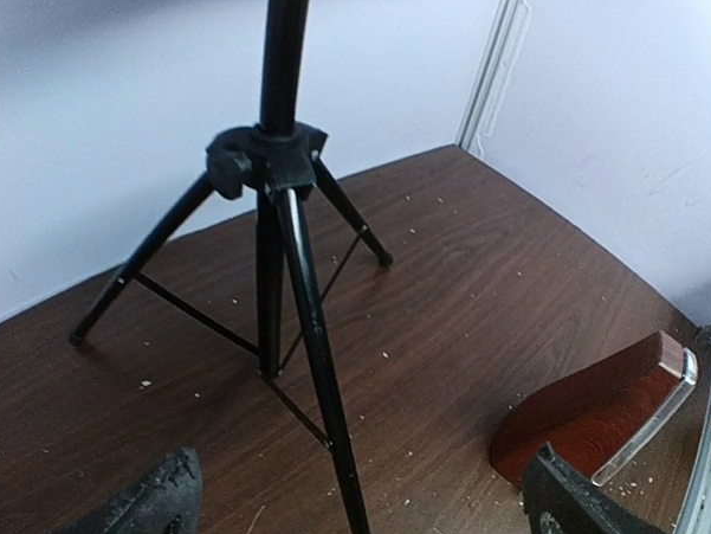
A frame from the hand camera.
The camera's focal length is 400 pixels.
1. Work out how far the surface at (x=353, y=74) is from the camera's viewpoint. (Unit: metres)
0.538
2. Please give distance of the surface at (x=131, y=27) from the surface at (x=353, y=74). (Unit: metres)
0.325
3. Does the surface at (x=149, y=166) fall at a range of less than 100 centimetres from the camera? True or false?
true
